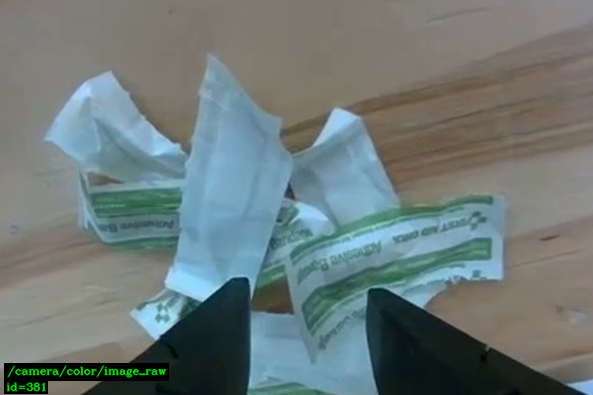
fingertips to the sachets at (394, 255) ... 0.8 in to the right, 0.4 in up, 0.3 in forward.
